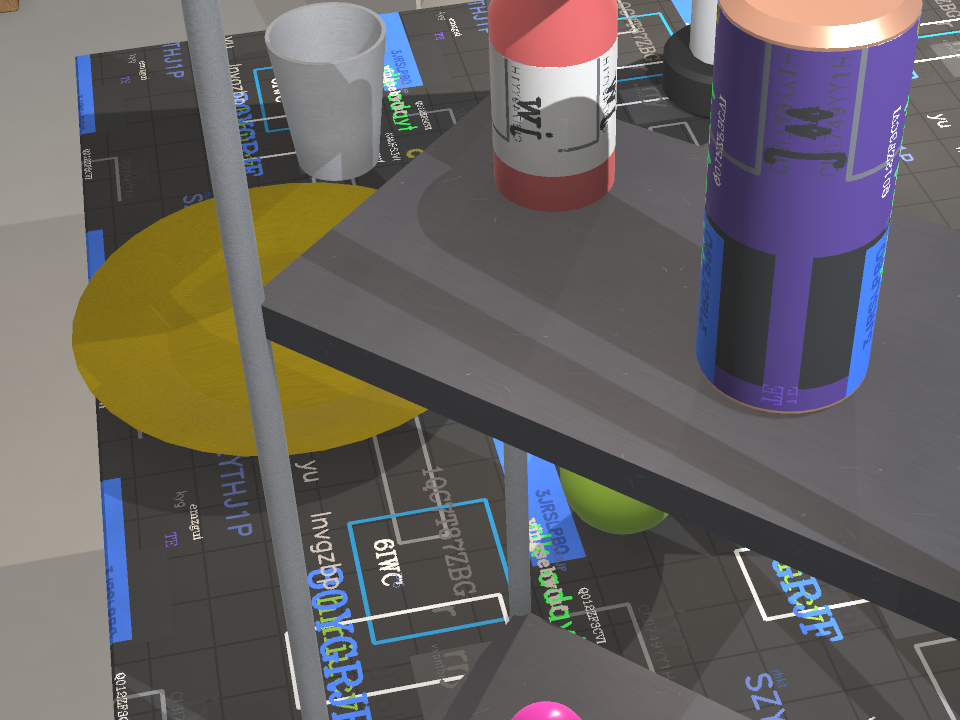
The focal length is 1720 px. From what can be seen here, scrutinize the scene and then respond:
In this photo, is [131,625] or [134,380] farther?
[134,380]

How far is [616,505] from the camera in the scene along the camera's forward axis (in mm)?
888

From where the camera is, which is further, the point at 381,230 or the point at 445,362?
the point at 381,230

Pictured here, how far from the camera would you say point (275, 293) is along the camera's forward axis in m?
0.575

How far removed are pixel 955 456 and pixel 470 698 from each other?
1.250 feet

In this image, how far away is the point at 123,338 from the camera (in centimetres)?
104.8

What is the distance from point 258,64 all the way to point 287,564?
0.726 metres

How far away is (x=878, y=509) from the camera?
0.491m

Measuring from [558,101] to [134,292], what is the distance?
22.22 inches

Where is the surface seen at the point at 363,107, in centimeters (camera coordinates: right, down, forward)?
(-7.8, -16.9, 114.9)

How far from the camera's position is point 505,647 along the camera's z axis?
854 mm

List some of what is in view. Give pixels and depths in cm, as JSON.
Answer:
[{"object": "can", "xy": [800, 194], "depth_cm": 46.3}]

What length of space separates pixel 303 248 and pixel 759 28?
707 mm

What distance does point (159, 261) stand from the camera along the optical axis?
110.3 centimetres

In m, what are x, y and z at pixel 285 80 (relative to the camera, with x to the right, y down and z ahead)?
(-0.128, -0.184, 1.134)

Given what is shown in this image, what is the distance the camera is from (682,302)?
56.4 cm

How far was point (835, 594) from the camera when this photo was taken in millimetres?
891

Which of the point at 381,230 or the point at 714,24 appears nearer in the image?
the point at 381,230
